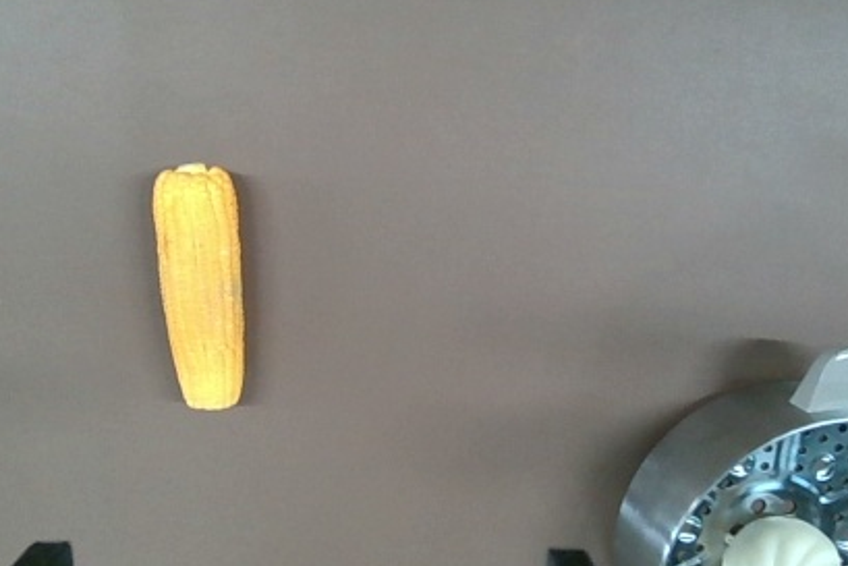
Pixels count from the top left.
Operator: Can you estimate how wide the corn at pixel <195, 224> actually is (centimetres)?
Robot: 4.8 cm
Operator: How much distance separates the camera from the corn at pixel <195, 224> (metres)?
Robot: 0.480 m
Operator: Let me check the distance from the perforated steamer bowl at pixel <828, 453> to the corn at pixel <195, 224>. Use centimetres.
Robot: 46.8 cm
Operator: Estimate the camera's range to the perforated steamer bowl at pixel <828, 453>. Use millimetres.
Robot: 569 mm
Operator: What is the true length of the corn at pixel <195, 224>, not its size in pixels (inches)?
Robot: 6.1 in
